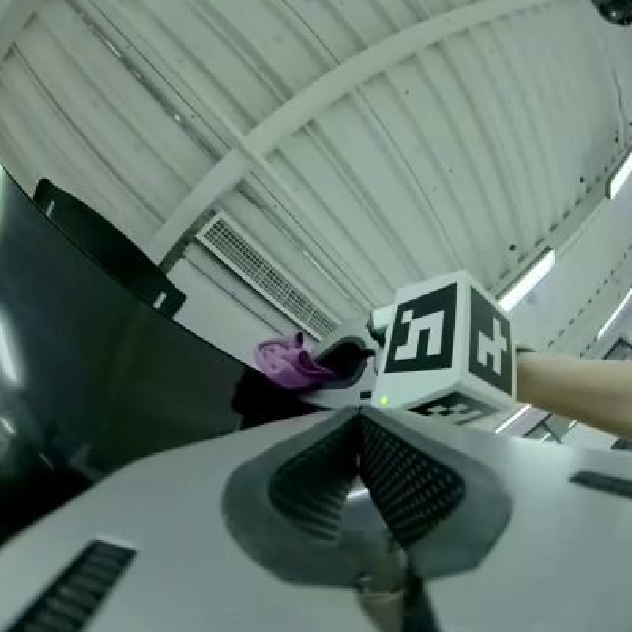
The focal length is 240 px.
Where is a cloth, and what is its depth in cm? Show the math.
Pixel: (293, 362)
Opposite edges: (274, 382), (309, 352)
Span in pixels = √((309 − 274)² + (382 − 352)²) = 46 px
Real span ≈ 4.2 cm
Distance from the camera = focal length × real span ÷ span in pixels = 240 × 4.2 ÷ 46 = 21.9 cm
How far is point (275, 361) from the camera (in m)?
0.209
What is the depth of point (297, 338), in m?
0.234
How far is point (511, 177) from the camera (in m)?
1.486
